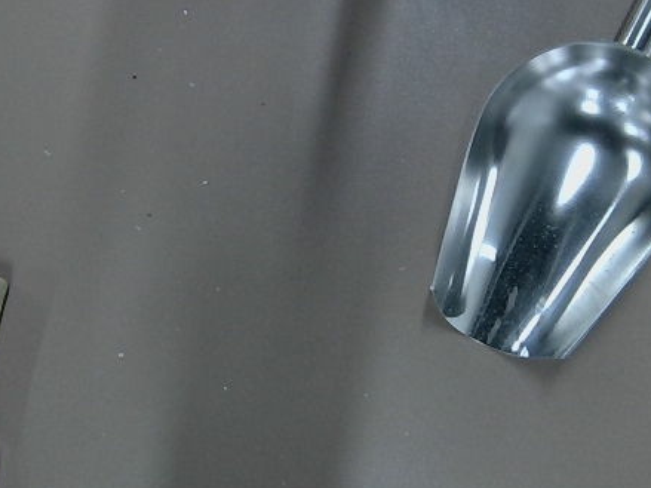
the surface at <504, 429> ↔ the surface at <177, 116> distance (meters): 0.229
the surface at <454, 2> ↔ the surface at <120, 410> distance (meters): 0.270
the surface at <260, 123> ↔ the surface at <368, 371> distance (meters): 0.138
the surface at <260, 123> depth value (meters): 0.355
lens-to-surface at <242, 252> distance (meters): 0.352
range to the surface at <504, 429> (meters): 0.337
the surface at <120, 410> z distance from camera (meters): 0.353
